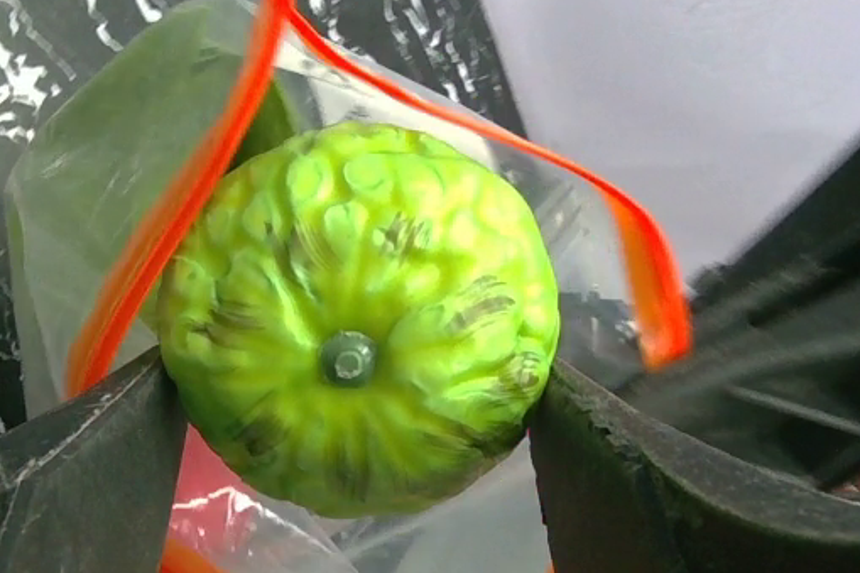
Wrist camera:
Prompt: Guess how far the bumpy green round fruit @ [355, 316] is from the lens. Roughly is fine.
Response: Around 11 centimetres.

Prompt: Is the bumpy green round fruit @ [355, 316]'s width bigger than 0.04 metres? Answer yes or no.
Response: Yes

